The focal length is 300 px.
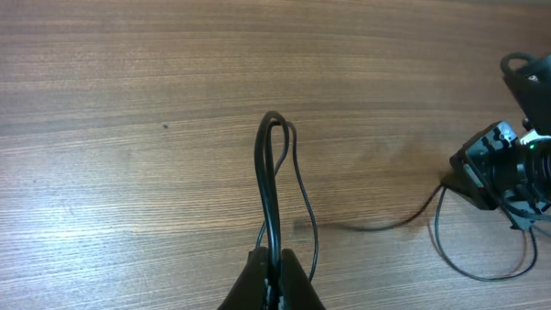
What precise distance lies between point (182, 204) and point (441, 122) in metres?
0.384

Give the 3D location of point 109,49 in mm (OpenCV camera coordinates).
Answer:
(-220, -139, 392)

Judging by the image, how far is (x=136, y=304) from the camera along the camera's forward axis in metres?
0.294

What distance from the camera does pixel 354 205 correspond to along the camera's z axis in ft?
1.215

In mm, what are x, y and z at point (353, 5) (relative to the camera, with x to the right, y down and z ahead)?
(131, -249, 497)

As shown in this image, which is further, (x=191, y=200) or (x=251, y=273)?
(x=191, y=200)

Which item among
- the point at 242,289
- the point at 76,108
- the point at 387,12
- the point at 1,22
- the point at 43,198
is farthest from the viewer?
the point at 387,12

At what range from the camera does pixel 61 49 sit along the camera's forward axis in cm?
38.1

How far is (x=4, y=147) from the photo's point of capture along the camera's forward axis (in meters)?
0.327

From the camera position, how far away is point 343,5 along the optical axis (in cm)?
49.3

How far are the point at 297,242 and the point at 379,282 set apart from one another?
0.106m

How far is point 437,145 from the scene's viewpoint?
1.394 feet

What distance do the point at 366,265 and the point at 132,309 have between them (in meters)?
0.257

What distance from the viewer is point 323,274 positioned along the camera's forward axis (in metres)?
0.335

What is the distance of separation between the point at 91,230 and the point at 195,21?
0.309m

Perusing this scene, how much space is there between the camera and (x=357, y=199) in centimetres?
37.4

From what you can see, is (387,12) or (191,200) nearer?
(191,200)

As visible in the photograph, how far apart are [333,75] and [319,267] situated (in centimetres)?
26.7

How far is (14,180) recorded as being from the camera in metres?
0.316

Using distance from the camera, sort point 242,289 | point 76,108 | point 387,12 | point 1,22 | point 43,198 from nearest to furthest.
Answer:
point 242,289, point 43,198, point 76,108, point 1,22, point 387,12

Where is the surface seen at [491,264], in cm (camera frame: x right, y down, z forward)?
(27.6, 14.0, 37.3)

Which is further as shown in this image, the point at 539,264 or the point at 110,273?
the point at 539,264

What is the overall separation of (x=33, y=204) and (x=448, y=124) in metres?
0.540
